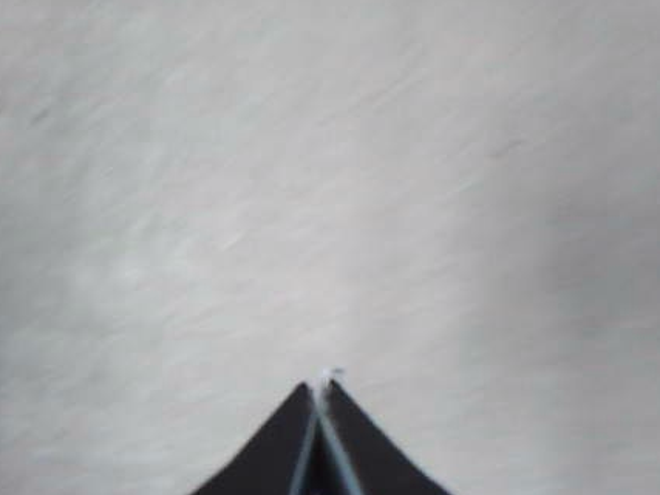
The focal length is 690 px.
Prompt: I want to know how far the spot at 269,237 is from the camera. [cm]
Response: about 35.1 cm

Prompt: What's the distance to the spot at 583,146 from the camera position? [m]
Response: about 0.366 m

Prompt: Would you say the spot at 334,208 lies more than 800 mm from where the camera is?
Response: no

